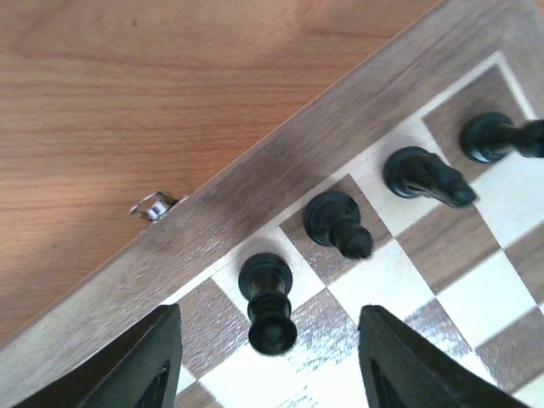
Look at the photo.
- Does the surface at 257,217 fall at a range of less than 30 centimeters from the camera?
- Yes.
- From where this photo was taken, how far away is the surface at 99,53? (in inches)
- 4.9 inches.
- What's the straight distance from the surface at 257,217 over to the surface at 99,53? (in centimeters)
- 8.7 centimeters.
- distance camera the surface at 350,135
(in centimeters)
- 11.3 centimeters.
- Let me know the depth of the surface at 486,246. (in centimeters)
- 12.4 centimeters.
